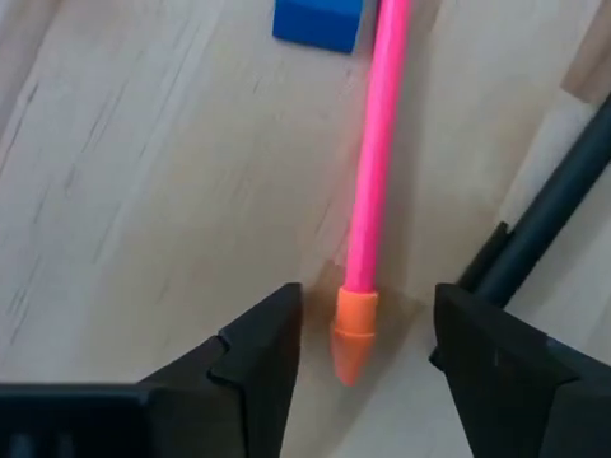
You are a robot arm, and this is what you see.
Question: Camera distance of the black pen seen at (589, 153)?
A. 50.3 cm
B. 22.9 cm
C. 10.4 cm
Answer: C

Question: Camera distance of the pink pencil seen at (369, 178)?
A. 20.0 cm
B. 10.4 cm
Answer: B

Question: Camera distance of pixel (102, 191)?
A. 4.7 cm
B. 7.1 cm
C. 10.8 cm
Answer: C

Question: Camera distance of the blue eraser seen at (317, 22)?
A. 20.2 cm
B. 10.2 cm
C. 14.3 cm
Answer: B

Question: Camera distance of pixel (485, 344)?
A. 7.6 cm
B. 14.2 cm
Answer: A

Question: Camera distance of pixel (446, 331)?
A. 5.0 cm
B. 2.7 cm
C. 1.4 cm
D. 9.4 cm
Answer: D

